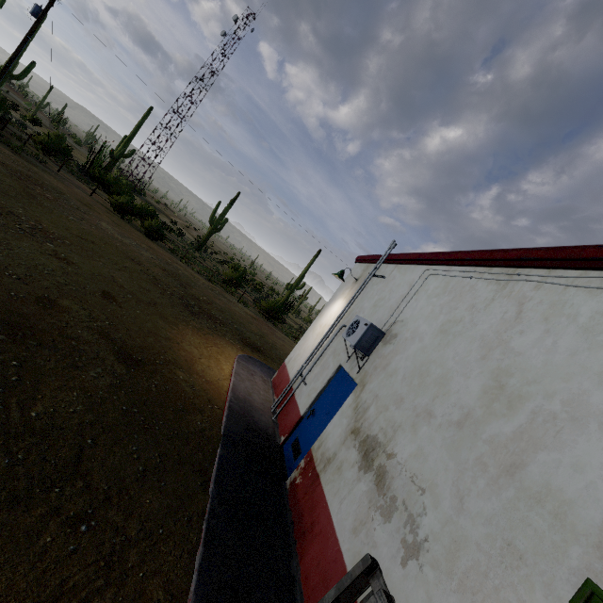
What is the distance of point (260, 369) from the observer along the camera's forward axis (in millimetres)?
10281

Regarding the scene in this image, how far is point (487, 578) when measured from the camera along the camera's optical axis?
224cm

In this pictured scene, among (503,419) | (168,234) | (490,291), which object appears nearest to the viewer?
(503,419)

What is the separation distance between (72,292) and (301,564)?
674 centimetres

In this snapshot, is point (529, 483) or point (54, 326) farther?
point (54, 326)

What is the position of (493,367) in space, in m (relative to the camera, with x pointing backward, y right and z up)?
(-3.28, 2.08, -0.72)

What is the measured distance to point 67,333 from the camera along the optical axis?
5176 mm

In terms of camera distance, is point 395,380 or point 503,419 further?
point 395,380

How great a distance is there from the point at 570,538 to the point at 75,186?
2700 cm

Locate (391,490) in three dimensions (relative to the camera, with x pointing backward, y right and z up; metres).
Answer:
(-3.42, 1.02, -2.14)

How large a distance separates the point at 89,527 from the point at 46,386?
2012 millimetres

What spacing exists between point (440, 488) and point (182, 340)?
22.8ft

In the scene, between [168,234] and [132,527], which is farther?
[168,234]

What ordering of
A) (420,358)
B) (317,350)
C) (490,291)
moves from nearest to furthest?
(490,291), (420,358), (317,350)

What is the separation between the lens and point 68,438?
3451 mm

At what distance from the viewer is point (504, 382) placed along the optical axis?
10.0 ft

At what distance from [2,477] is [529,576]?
4.31m

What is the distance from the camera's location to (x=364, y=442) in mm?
4297

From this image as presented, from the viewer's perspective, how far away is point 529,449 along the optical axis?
8.25 ft

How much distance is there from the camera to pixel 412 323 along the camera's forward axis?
5094 mm

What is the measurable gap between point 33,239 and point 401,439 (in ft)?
31.6

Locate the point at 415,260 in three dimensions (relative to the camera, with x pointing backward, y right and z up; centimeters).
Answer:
(-631, 238, 86)

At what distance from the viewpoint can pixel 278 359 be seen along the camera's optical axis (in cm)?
1330
